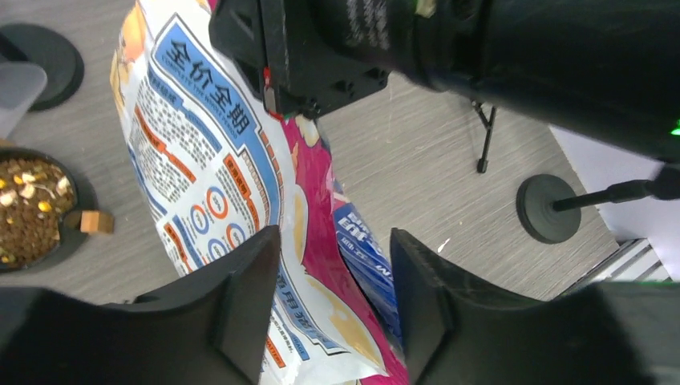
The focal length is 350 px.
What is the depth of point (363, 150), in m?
0.494
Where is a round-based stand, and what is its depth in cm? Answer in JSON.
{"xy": [551, 226], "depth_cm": 52.3}
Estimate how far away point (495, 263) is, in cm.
50.5
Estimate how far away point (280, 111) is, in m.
0.124
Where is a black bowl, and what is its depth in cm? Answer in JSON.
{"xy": [71, 238], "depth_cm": 34.9}
